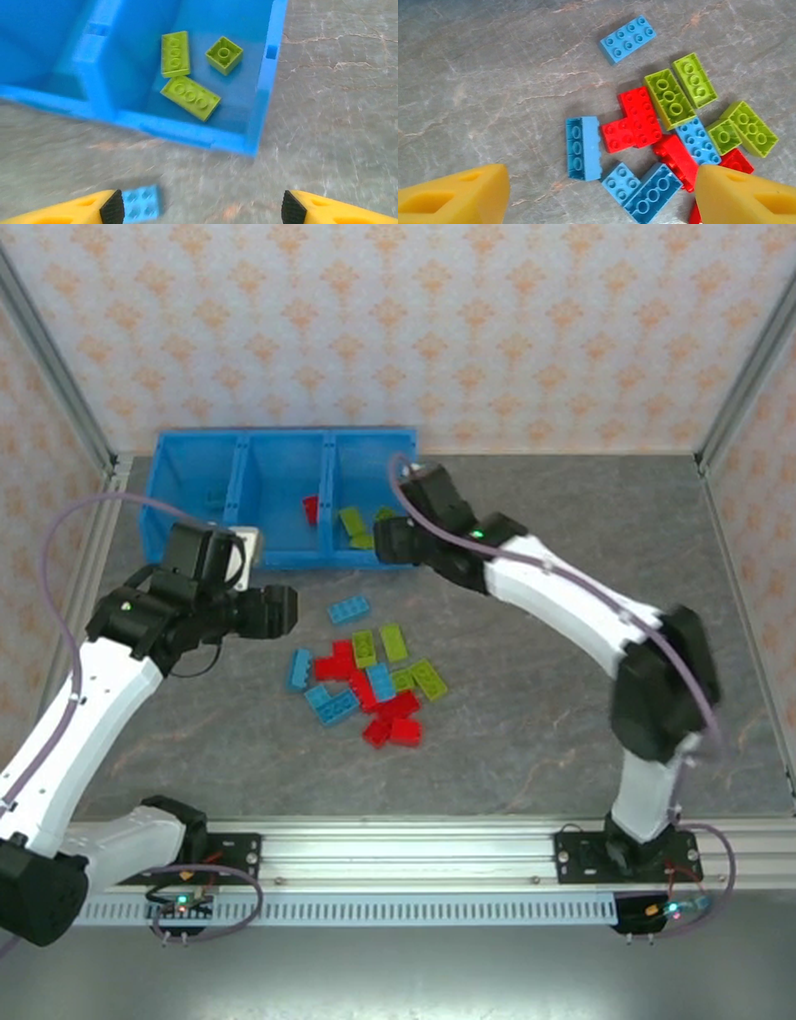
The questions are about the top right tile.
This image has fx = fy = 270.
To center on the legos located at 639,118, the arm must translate right.
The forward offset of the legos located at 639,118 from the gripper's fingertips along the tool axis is 18.0 centimetres.
